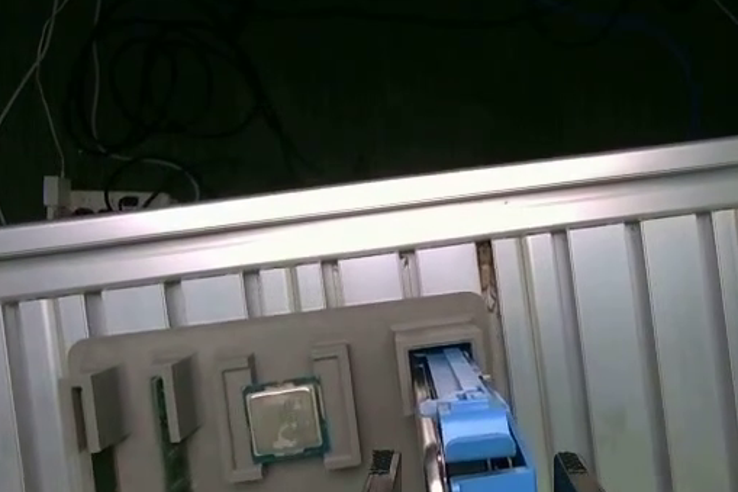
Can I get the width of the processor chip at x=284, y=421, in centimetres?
I'd estimate 3.7 centimetres.
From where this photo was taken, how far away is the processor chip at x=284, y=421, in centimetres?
Looks like 27.1 centimetres.
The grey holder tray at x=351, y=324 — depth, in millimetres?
Its depth is about 286 millimetres.
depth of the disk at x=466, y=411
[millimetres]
158 millimetres.
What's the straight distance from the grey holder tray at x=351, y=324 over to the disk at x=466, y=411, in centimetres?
13.8 centimetres
